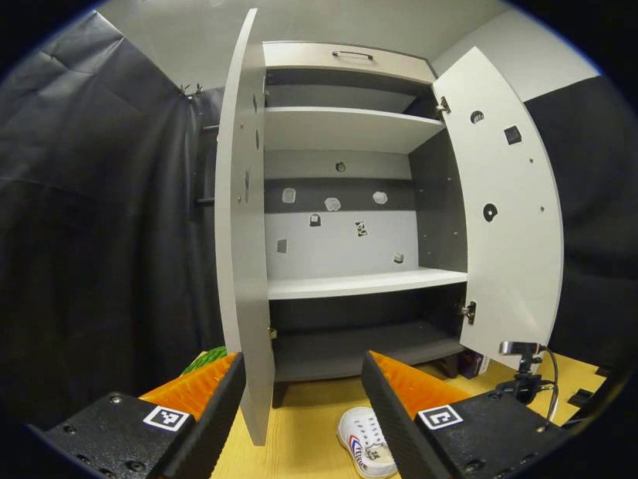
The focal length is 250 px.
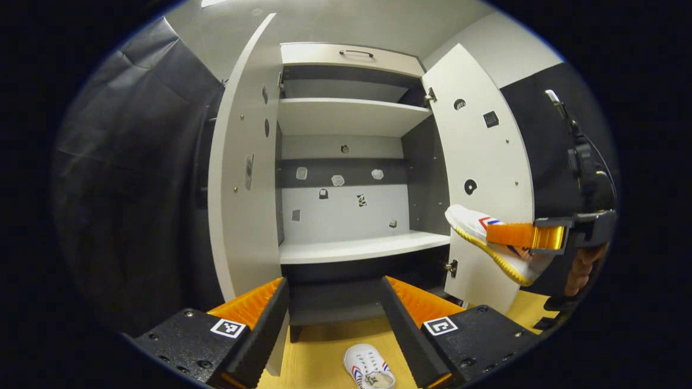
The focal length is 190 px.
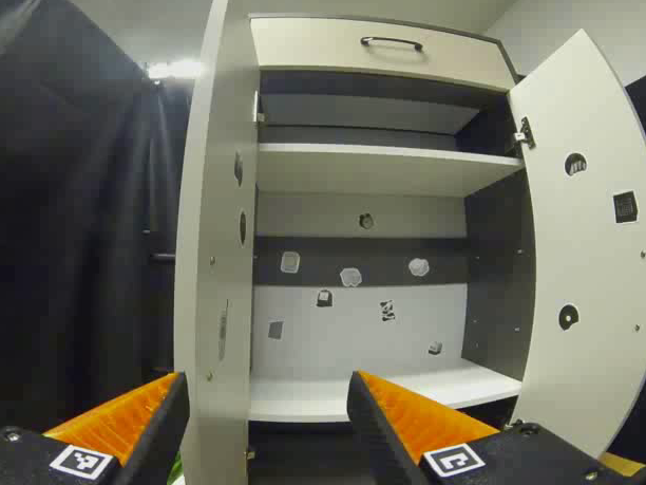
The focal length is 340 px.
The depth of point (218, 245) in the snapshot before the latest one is 5.2 in.
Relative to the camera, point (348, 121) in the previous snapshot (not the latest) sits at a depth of 22.9 in.
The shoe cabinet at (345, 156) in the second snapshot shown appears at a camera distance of 27.4 in.
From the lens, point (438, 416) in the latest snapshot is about 4.2 in away.
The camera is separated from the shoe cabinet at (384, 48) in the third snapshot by 19.2 in.
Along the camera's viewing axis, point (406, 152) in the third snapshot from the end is 29.7 in out.
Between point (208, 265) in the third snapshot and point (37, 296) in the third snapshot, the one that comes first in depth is point (208, 265) in the third snapshot.
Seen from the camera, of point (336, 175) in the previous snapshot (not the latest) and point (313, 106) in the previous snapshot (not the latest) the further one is point (336, 175) in the previous snapshot (not the latest).
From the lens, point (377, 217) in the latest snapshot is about 28.4 in away.
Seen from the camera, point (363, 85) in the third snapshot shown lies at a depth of 20.6 in.
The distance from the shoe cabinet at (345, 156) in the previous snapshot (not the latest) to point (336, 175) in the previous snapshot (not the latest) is 3.4 in.
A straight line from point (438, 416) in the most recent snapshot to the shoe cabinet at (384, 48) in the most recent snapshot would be 23.3 in long.
